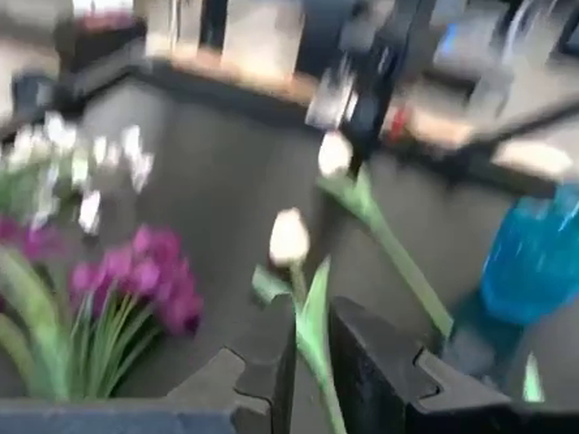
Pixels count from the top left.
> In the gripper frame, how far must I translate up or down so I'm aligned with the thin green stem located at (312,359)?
5.4 inches down
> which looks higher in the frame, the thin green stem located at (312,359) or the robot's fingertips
The robot's fingertips
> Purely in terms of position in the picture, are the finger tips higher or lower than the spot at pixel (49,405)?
Higher
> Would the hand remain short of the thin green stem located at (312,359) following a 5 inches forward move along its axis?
Yes
